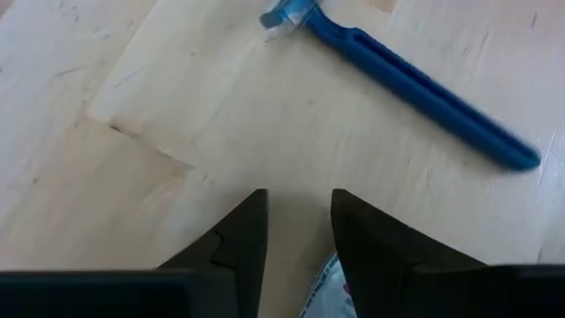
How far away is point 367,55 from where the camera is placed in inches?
4.45

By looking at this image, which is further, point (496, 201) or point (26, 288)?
point (496, 201)

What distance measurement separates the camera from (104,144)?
0.101 metres

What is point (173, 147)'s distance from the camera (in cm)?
10.4

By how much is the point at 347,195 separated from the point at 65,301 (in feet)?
0.261

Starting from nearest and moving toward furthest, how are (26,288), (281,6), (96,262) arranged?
(26,288) → (96,262) → (281,6)

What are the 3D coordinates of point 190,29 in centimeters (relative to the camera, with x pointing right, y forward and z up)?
(-3.4, 11.1, 4.7)

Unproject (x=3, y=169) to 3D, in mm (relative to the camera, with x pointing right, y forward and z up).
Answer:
(-89, 96, -3)

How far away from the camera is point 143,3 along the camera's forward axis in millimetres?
111

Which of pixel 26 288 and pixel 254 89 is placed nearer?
pixel 26 288

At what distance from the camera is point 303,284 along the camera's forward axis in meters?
0.102

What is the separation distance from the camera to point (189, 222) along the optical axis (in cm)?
10.1

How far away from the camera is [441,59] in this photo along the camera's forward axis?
0.122m

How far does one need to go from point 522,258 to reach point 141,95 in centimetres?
14.7

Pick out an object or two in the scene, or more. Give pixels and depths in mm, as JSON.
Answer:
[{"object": "blue razor", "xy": [403, 74], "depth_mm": 114}]

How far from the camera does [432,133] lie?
116 millimetres

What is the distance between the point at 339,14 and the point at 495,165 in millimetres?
82

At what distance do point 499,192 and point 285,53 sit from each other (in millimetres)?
94
